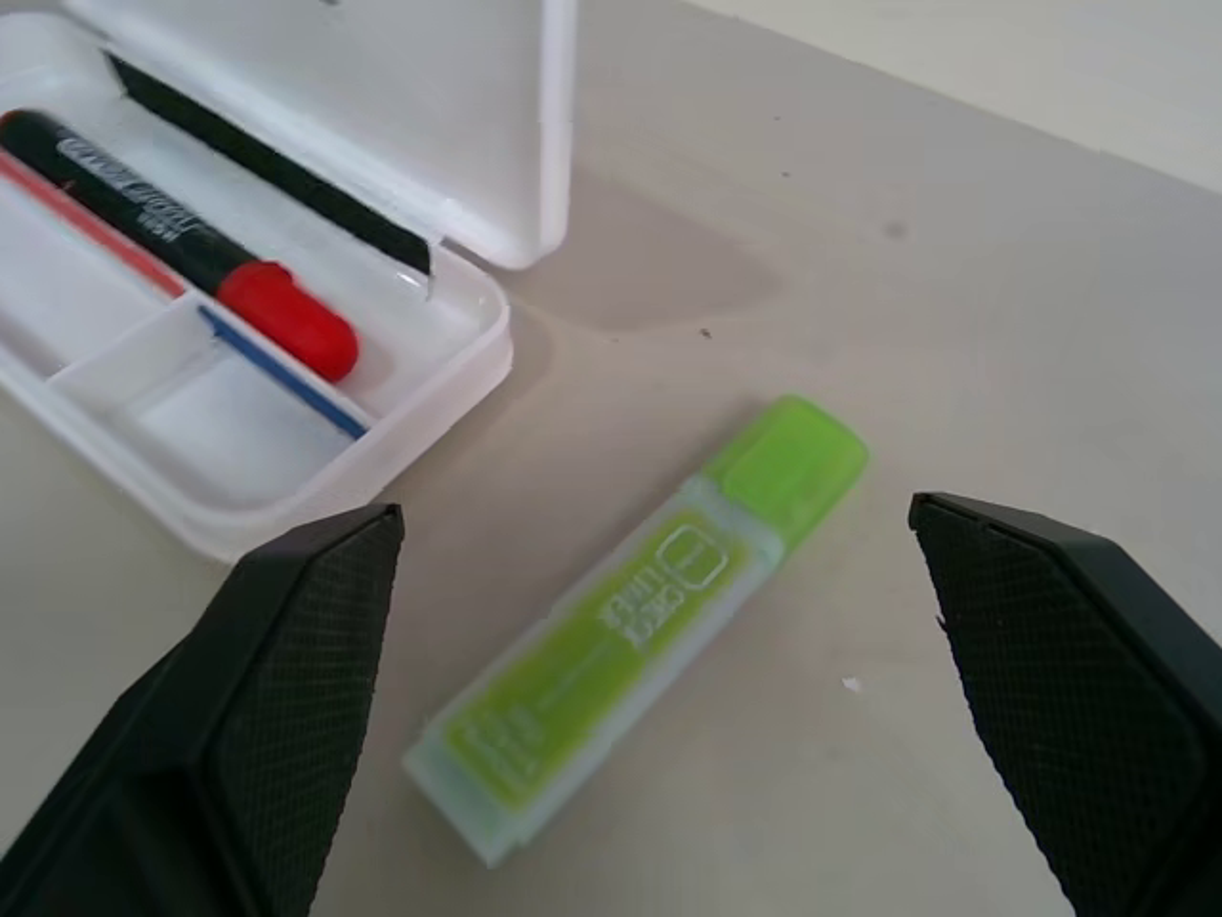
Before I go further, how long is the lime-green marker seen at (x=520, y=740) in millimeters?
It comes to about 112mm.
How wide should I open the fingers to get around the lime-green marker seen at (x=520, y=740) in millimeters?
Roughly 25mm.
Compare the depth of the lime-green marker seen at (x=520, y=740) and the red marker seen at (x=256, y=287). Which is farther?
Farther: the red marker
